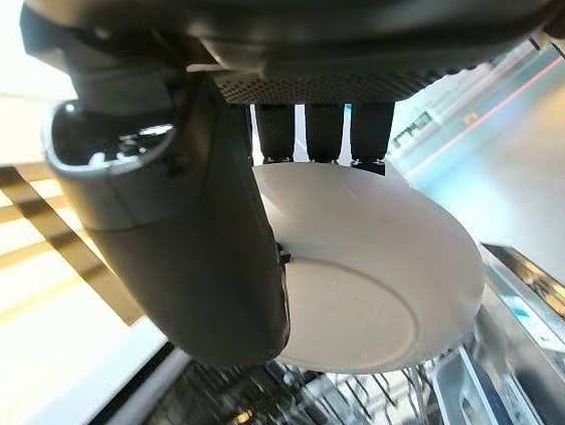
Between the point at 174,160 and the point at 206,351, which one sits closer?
the point at 174,160

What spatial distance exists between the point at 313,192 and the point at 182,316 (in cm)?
6.4

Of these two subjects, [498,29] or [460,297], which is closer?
[498,29]

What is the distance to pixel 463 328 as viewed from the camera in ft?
0.43

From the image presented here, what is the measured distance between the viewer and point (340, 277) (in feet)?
0.36

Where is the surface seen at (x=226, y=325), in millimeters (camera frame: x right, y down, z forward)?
(-14, 28, 74)

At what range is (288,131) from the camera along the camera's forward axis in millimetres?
128

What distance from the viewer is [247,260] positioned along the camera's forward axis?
0.07 meters

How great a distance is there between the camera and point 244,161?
6.2cm

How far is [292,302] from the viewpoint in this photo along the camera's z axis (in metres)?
0.13

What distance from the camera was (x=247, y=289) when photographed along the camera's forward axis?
0.227 feet

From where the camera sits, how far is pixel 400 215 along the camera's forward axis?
11.1 centimetres

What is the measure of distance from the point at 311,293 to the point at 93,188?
90 mm

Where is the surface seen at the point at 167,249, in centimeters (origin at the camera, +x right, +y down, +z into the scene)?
(-2.2, 0.7, 5.8)

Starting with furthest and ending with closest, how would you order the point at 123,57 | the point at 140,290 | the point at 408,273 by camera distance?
the point at 408,273
the point at 140,290
the point at 123,57

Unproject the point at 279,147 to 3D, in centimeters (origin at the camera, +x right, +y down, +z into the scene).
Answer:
(-0.1, -2.8, 13.3)

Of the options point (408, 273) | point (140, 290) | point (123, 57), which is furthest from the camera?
point (408, 273)

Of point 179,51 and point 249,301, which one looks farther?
point 249,301

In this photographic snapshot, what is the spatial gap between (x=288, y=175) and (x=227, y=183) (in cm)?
6.5

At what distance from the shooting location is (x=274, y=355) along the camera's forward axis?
0.09 m

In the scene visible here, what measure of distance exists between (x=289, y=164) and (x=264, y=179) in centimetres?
1.2

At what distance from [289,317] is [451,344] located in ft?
0.31

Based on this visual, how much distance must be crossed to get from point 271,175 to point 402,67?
6.8 cm
